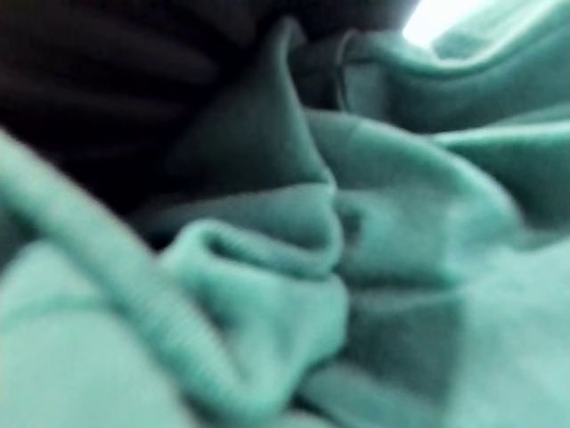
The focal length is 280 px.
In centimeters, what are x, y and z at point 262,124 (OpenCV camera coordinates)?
(-0.4, -2.6, 6.9)

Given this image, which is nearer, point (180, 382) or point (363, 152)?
point (180, 382)

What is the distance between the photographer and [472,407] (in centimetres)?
3.6

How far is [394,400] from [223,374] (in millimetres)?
23

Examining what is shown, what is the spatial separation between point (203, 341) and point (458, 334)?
0.04 m

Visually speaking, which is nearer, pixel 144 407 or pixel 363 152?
pixel 144 407

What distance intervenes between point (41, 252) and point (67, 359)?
0.050 feet

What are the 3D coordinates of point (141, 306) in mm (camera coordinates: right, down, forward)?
(-17, 9, 34)

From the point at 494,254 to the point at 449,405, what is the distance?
0.098 feet

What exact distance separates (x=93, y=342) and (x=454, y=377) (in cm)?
4.6

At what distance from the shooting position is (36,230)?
37 millimetres

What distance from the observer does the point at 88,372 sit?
31 millimetres

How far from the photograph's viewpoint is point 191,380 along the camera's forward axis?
0.03m

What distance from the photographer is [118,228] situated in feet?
0.12

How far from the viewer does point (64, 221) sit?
3.6cm

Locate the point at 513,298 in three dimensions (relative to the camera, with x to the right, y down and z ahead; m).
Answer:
(0.037, 0.011, 0.045)

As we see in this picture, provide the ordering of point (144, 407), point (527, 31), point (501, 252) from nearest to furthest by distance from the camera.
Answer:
1. point (144, 407)
2. point (501, 252)
3. point (527, 31)

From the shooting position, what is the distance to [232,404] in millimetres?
35

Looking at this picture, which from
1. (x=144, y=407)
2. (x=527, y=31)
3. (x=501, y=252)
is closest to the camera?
(x=144, y=407)

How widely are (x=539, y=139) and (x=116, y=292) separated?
7.8 centimetres

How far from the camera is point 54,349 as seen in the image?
3.2cm

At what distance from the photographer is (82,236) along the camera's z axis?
0.04m
